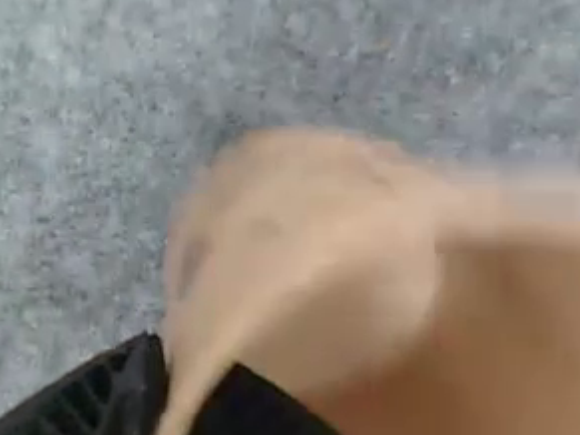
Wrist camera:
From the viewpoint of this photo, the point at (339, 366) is 18.3cm away.
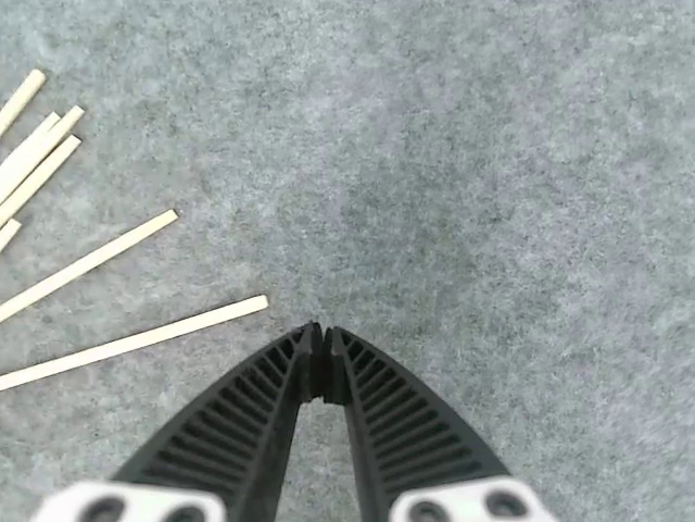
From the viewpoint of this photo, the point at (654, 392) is 17.8cm away.
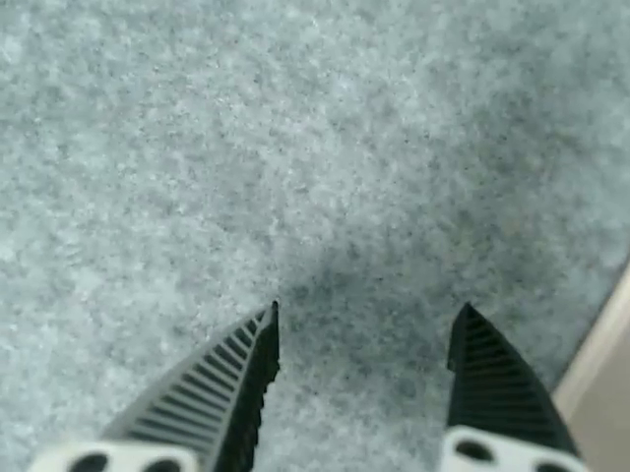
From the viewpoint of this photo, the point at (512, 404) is 8.4cm away.
